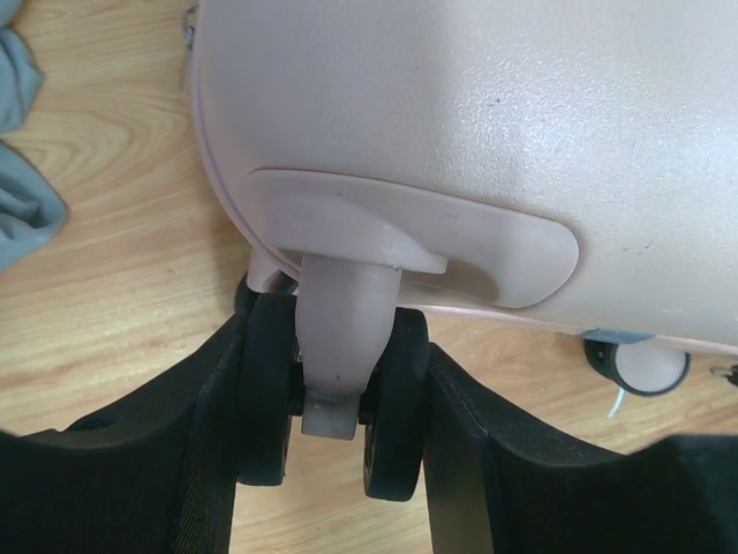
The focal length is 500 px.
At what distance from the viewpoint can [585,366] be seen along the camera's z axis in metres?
0.398

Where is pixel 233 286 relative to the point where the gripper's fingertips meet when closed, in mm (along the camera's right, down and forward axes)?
(-80, -14, 166)

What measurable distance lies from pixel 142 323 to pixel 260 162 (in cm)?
24.5

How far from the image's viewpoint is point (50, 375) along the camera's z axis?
0.291 meters

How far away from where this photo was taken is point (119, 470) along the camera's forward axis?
4.6cm

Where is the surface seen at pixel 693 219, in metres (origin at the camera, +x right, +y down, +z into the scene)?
(0.061, -0.011, 0.095)

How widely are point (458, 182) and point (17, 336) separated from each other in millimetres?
299

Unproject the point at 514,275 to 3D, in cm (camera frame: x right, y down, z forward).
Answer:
(3.0, 0.0, 10.4)

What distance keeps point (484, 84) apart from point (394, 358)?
0.062 metres

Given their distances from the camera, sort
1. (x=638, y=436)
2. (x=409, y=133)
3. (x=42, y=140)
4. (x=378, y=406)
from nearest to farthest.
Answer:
(x=409, y=133) < (x=378, y=406) < (x=42, y=140) < (x=638, y=436)

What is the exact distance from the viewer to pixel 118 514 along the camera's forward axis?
5.3 centimetres

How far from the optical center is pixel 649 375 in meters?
0.385

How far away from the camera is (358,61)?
0.278 feet

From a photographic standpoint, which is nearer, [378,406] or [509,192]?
[509,192]

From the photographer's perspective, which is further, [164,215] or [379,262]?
[164,215]

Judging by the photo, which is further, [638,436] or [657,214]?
[638,436]

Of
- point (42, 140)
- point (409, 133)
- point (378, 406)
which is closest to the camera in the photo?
point (409, 133)

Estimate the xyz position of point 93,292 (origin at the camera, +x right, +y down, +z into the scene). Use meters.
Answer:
(-0.166, 0.009, 0.292)

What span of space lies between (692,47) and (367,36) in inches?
2.14

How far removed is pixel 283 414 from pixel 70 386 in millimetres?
249

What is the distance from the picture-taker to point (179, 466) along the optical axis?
2.48 inches

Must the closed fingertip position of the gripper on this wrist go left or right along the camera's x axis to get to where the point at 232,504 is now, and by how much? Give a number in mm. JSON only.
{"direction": "left", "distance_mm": 19}

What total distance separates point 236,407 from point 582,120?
0.267ft

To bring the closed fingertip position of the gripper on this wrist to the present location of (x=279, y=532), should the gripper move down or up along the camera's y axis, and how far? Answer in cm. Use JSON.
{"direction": "down", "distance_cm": 16.0}

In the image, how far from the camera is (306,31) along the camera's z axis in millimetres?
84

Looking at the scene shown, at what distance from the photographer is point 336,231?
0.099 meters

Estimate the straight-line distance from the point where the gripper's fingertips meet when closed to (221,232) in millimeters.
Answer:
188
